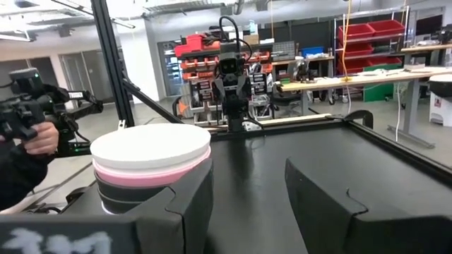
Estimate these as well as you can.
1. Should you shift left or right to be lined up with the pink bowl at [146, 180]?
left
